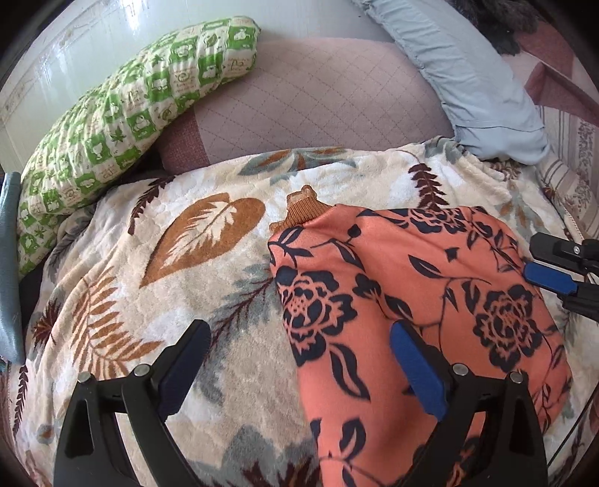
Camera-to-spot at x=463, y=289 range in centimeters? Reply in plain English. It's about 14.0cm away.
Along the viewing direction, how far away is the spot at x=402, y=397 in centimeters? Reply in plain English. I'd say 9.6cm.
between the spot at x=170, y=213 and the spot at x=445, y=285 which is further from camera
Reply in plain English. The spot at x=170, y=213 is the farther one.
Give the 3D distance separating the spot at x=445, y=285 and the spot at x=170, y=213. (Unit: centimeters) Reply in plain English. Approximately 32.9cm.
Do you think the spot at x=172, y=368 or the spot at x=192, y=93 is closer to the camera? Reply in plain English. Pretty sure it's the spot at x=172, y=368.
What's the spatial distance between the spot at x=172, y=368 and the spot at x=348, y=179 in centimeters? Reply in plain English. I'd say 27.9cm.
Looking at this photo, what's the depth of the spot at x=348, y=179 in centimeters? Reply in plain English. The camera is 28.1cm from the spot at x=348, y=179.
